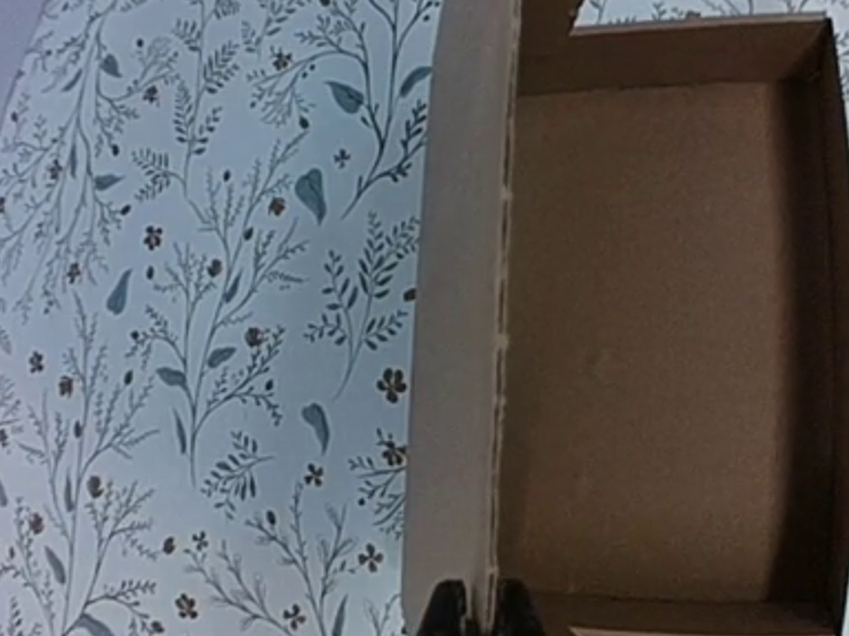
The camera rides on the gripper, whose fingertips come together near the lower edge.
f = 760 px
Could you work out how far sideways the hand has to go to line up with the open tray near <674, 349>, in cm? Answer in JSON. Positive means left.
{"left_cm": -8.8}
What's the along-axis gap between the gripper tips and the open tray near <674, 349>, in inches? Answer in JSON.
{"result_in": 8.7}
